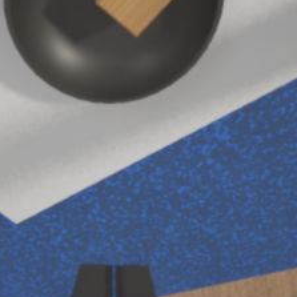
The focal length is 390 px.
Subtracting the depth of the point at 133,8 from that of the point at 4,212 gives 12.4 cm.
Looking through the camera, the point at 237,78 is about 26.0 cm away.
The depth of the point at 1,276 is 37.5 cm.
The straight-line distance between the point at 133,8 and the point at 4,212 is 20.6 cm.
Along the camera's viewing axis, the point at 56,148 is 27.4 cm out.
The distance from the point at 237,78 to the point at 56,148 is 13.2 cm.
